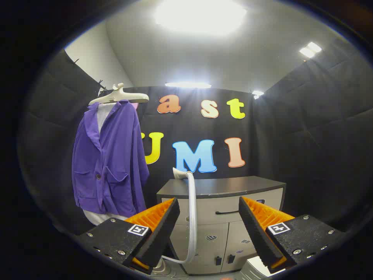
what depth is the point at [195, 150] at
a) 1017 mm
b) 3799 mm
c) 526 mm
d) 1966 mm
a)
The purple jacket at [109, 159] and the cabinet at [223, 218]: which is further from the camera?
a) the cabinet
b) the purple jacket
b)
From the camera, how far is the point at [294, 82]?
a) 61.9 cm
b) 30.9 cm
a)
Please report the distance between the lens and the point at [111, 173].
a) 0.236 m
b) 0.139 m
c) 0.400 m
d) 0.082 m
c)
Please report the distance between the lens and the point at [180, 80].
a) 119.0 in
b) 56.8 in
a)
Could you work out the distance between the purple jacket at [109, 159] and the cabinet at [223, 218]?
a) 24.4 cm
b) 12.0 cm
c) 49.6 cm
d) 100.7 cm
c)
